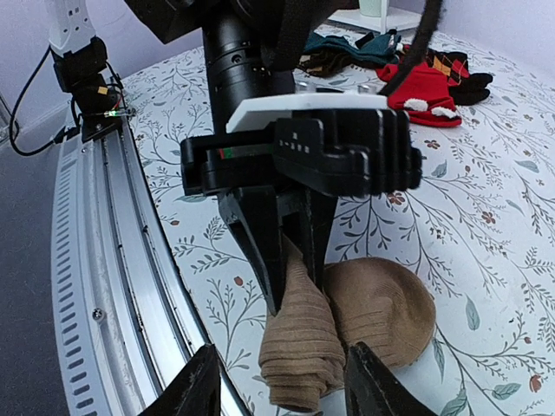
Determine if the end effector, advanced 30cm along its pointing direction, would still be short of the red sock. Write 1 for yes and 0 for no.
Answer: 0
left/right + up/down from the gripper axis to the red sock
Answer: right by 16.8cm, then up by 5.8cm
